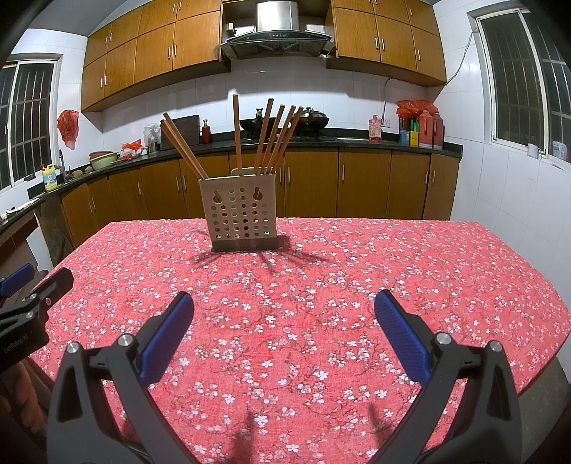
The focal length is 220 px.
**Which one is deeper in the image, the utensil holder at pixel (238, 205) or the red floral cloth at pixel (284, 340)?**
The utensil holder, it's more distant.

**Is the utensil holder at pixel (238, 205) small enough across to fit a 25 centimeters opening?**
Yes.

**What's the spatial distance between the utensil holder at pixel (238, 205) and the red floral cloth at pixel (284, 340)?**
Straight line: 23.6 centimeters.

